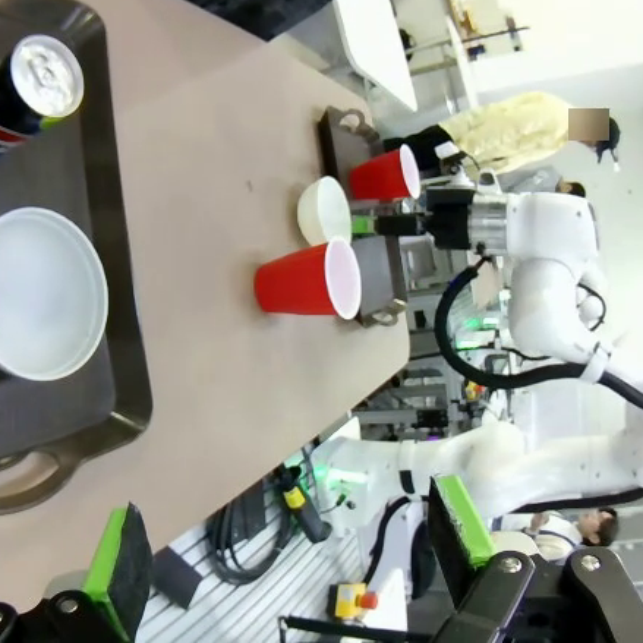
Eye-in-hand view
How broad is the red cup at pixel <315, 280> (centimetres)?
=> 7.8
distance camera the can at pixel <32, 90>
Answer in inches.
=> 10.6
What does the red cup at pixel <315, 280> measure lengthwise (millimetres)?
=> 134
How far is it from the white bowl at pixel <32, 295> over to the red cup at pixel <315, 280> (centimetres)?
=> 34.4
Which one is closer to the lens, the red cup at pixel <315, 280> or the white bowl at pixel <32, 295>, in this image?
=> white bowl
